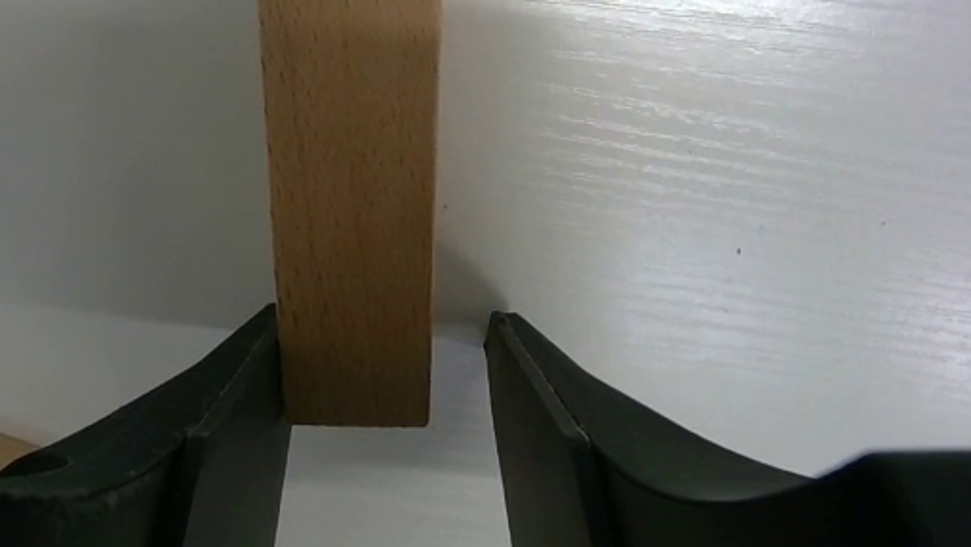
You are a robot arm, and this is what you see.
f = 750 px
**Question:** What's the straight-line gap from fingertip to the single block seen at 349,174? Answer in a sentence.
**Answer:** The single block seen at 349,174 is 4.7 centimetres away.

